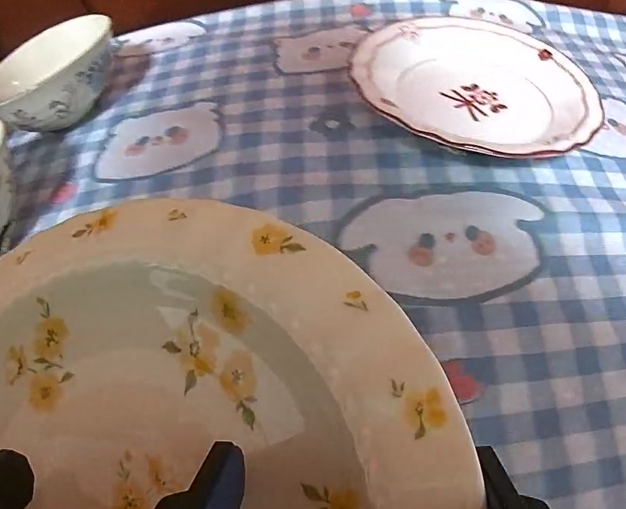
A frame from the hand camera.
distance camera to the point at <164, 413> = 13.3 cm
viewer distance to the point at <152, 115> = 34.6 cm
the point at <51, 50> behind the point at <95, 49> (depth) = 4.7 cm
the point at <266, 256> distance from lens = 13.0 cm
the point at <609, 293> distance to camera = 21.9 cm
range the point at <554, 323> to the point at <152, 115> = 32.0 cm
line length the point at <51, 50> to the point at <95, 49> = 9.5 cm
